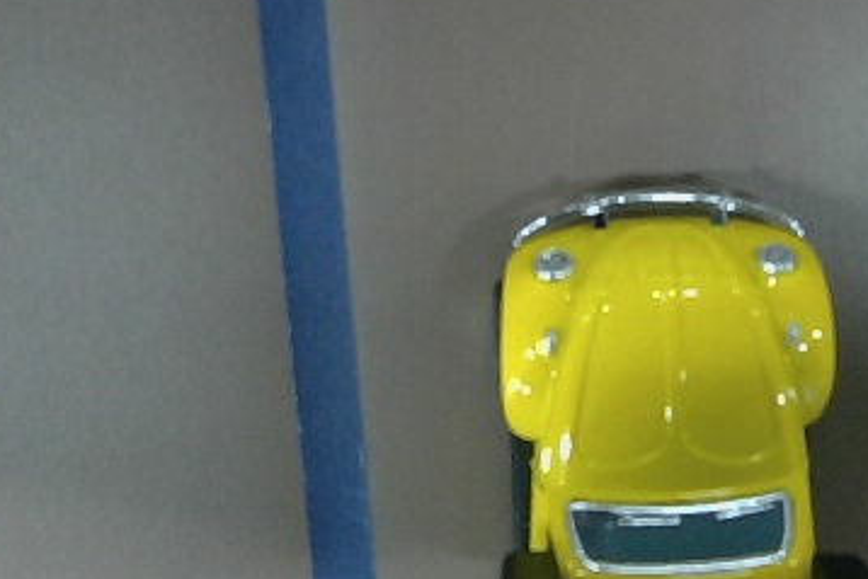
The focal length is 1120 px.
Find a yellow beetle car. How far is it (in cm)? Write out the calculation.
Location: (667, 335)
Endpoints: (529, 490), (808, 490)
Size in the image = 808 - 529 = 279 px
Actual size ≈ 3.7 cm
Depth = focal length * actual size / size in the image = 1120 * 3.7 / 279 = 14.9 cm
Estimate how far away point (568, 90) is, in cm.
16.9
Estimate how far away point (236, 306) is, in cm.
17.2
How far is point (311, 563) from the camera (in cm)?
18.0
